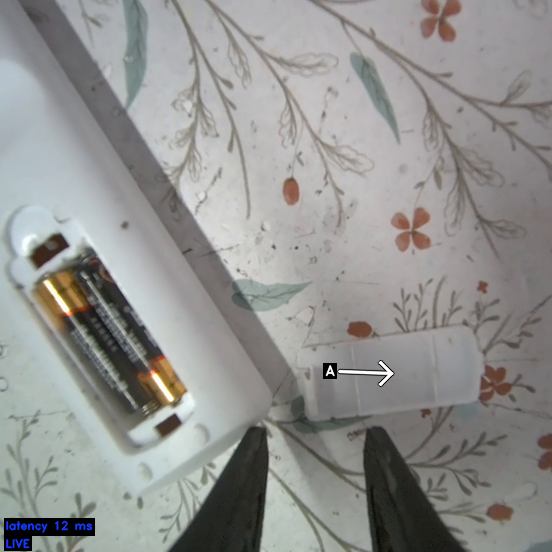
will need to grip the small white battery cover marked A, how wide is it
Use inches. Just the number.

1.0

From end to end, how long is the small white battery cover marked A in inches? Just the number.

2.6

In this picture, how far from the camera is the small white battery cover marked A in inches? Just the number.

4.2

